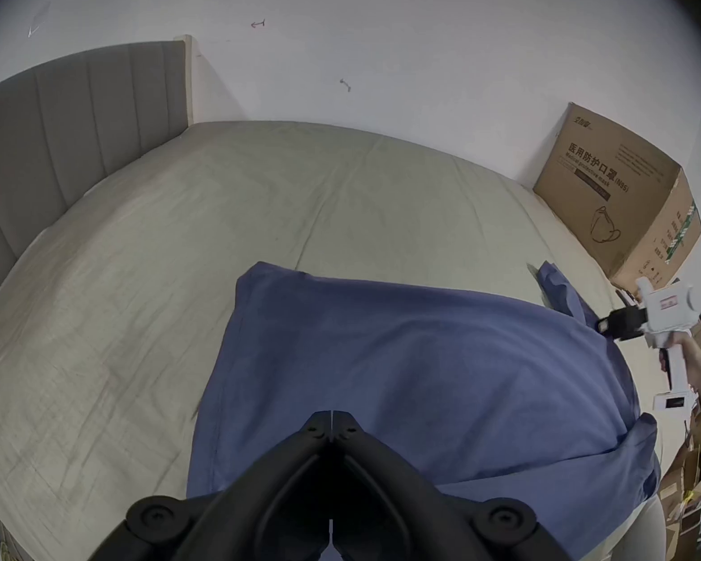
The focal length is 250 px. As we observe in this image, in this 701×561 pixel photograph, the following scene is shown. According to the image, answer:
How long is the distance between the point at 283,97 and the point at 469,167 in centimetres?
71.3

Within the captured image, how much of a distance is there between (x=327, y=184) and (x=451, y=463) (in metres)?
0.439

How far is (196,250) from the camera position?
26.4cm

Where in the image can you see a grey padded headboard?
(41,134)

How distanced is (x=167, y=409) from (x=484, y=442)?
25.7 centimetres

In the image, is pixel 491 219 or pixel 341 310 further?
pixel 491 219

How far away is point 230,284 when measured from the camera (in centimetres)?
23.9

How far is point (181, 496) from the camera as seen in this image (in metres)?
0.100

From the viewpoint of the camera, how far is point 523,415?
19.0 cm

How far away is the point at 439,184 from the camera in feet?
1.858

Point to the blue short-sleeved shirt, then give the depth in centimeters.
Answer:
[414,378], 20.0 centimeters

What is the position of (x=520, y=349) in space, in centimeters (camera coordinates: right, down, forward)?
(19.6, 7.4, 24.4)

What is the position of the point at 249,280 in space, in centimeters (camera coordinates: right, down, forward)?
(-10.0, -0.1, 24.0)

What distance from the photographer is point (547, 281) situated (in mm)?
352

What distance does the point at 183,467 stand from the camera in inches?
4.54

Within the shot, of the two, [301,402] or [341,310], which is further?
[341,310]

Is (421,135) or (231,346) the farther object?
(421,135)

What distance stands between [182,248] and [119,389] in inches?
7.09

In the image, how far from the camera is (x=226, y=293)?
0.755ft
